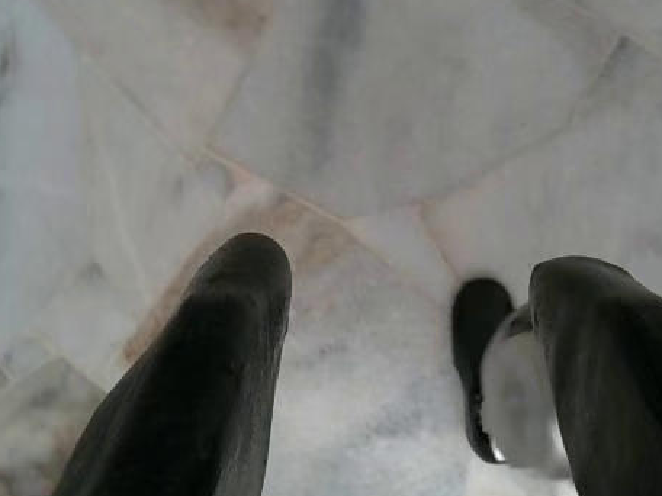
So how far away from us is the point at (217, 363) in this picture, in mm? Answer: about 66 mm
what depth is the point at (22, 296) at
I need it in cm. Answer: about 70.0 cm
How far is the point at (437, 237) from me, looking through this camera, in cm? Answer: about 63.1 cm
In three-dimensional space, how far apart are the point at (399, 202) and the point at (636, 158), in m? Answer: about 0.255 m
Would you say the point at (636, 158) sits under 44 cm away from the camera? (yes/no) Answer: no
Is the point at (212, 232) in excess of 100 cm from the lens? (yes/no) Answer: no
